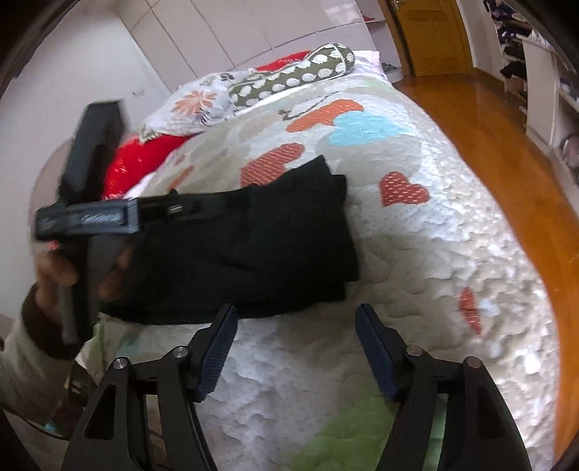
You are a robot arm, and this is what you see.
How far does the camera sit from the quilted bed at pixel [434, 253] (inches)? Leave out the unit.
5.0
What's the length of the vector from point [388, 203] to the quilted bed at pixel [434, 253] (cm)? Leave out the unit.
5.5
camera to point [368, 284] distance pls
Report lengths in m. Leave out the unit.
0.132
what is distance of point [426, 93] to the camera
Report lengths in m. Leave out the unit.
1.365
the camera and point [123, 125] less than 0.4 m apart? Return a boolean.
true
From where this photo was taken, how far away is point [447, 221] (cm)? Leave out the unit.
14.1
